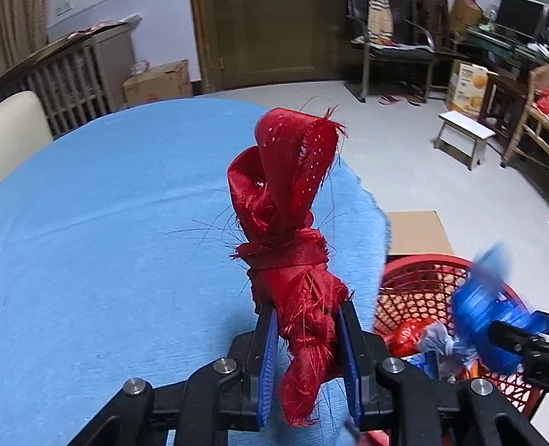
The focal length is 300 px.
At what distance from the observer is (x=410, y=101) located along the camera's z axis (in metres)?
2.072

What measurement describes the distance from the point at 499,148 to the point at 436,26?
1.347m

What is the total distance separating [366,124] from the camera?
1.797 meters

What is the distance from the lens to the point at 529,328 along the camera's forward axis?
134 millimetres

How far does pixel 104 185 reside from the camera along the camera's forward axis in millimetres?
404

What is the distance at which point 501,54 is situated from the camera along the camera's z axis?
4.737ft

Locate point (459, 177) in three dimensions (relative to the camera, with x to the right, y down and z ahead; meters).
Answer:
(0.973, -0.253, 1.340)

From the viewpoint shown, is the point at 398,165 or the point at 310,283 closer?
the point at 310,283

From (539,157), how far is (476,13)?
1.499 meters

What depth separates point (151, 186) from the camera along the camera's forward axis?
38.4 cm

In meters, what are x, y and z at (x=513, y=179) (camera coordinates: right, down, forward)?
(1.379, -0.274, 1.301)

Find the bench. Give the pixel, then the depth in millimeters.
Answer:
[64,240], 324 millimeters

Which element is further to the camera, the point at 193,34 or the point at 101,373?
the point at 193,34

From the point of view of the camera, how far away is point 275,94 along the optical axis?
7.552 ft

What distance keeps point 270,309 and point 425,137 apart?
6.273ft

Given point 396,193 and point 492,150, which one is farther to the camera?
point 492,150

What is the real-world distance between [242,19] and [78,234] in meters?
2.441

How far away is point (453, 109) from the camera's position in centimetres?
189.6
